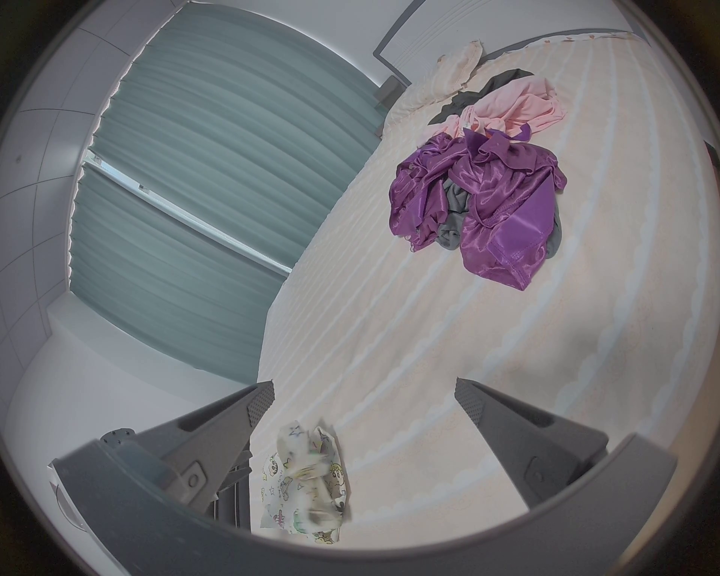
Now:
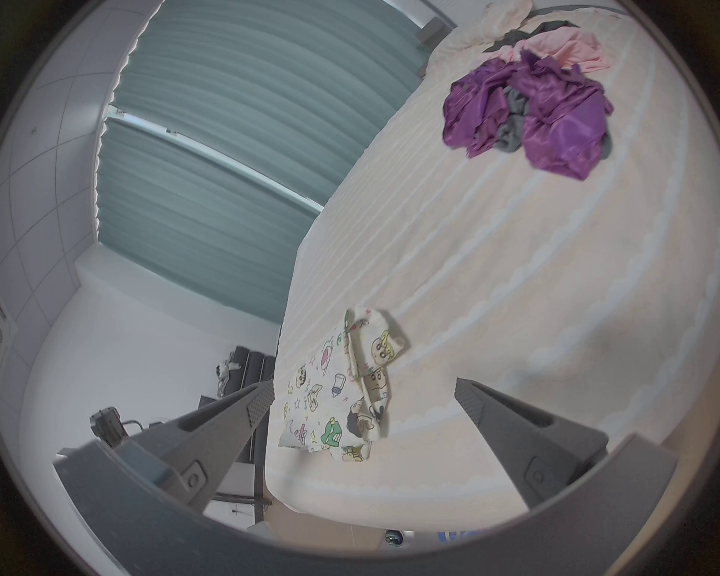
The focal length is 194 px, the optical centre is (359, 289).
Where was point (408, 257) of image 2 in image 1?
[360, 358]
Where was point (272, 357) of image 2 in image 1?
hidden
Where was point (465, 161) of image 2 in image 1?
[410, 254]
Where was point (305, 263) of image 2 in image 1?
[274, 332]
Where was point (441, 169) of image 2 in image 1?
[389, 260]
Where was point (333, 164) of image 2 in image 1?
[299, 226]
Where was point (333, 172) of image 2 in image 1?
[299, 233]
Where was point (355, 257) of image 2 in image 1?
[315, 342]
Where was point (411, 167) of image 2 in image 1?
[364, 250]
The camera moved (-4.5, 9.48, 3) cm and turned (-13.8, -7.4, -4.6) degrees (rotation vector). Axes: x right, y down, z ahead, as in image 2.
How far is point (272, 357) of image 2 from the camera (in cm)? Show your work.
In image 1: hidden, so can't triangulate
Depth by eye ≈ 208.9 cm
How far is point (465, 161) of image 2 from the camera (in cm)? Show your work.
In image 1: (410, 254)
Lens distortion: too large to triangulate
Depth by eye ≈ 28.5 cm
